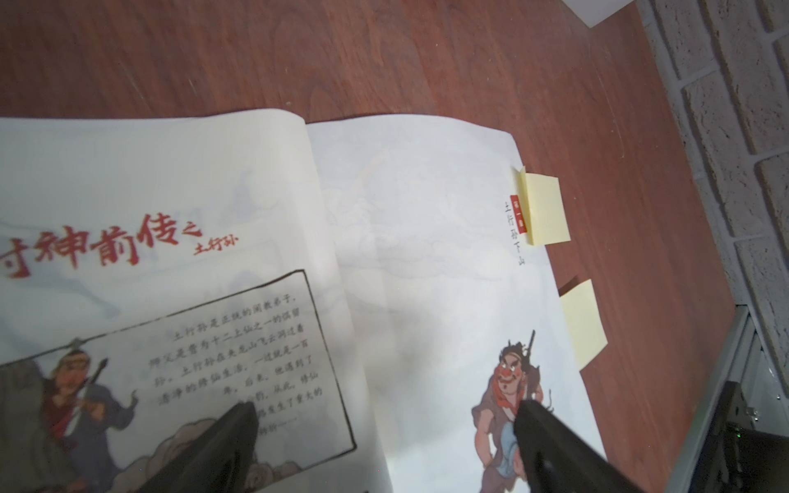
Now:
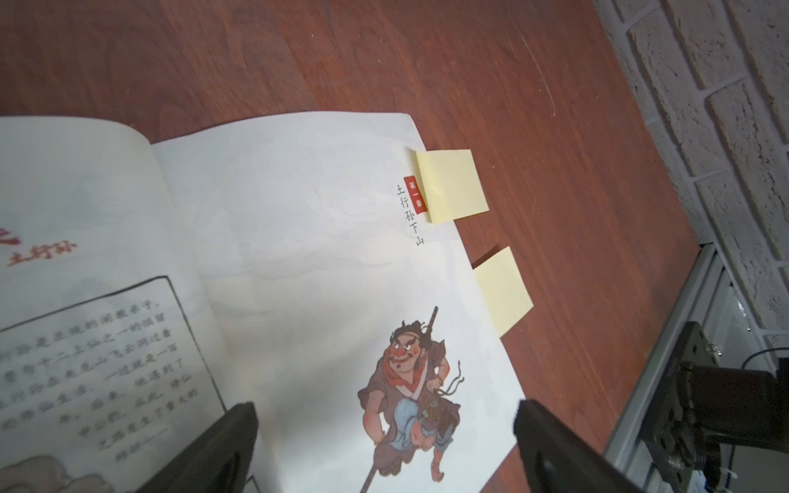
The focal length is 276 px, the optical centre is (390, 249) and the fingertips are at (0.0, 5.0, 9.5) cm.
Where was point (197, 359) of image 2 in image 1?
[324, 358]
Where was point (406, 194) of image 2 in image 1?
[511, 212]
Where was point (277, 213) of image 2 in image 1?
[409, 212]
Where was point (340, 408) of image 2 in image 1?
[454, 423]
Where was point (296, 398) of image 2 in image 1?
[415, 405]
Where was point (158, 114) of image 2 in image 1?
[309, 96]
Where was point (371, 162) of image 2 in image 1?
[484, 175]
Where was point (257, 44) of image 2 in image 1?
[393, 45]
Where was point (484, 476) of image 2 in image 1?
out of view
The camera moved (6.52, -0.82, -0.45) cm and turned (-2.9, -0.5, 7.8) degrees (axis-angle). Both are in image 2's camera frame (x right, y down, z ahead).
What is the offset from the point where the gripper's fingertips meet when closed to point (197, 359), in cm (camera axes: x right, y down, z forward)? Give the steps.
In image 1: (324, 358)
Lens distortion: small
With the camera's turn undone = (324, 358) rotated by (2.9, 0.5, -7.8) degrees = (342, 350)
Shift in x = 342 - 197 = 145 px
Pixels from centre = 342 - 390 = -48 px
Depth = (focal length * move right - pixels from centre * move ahead) / shift = (276 * 6.52 - (-48) * (-0.45)) / 145 = (1799.52 - 21.6) / 145 = 1777.92 / 145 = 12.3 cm
Right of the camera: about -8.6 cm
Down from the camera: about 4.6 cm
Offset = (right, down, depth) - fingertips = (-8.6, 4.6, 12.3) - (0.0, 5.0, 9.5) = (-8.6, -0.4, 2.8) cm
Between the fingers? no
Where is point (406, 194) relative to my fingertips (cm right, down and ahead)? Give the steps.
In image 1: (511, 212)
Lens distortion: small
With the camera's turn undone = (511, 212) rotated by (2.9, 0.5, -7.8) degrees = (508, 181)
Shift in x = 508 - 406 = 102 px
Pixels from centre = 508 - 390 = 118 px
Depth = (focal length * move right - pixels from centre * move ahead) / shift = (276 * 6.52 - 118 * (-0.45)) / 102 = (1799.52 - (-53.1)) / 102 = 1852.62 / 102 = 18.2 cm
Right of the camera: about 1.1 cm
Down from the camera: about -3.4 cm
Offset = (right, down, depth) - fingertips = (1.1, -3.4, 18.2) - (0.0, 5.0, 9.5) = (1.1, -8.4, 8.7) cm
Between the fingers? no
